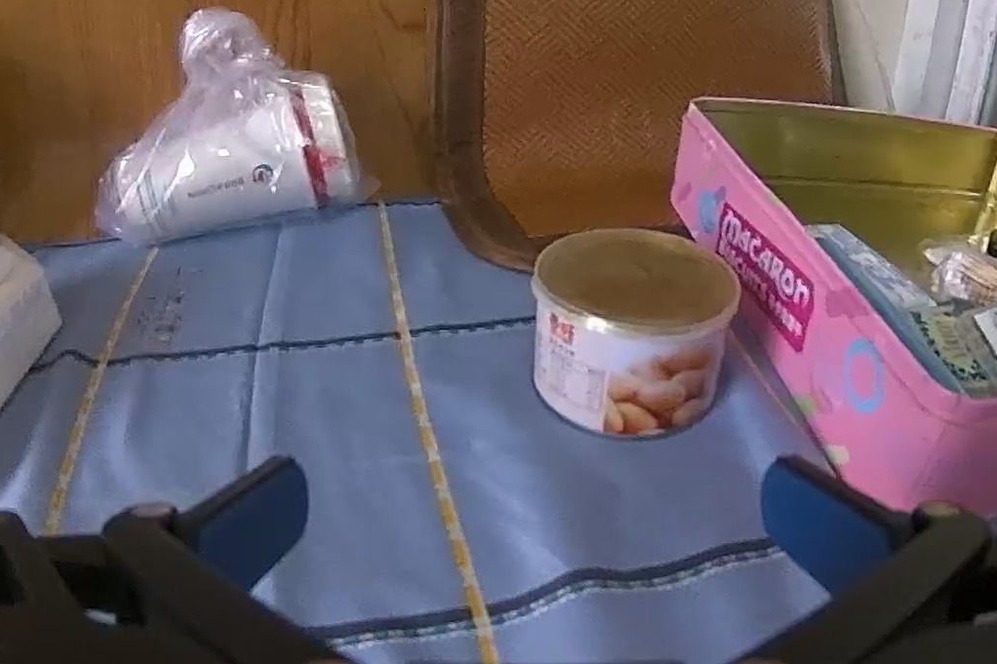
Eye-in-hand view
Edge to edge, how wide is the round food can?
0.078 metres
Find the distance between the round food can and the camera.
0.272 metres
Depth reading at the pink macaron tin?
0.238 metres
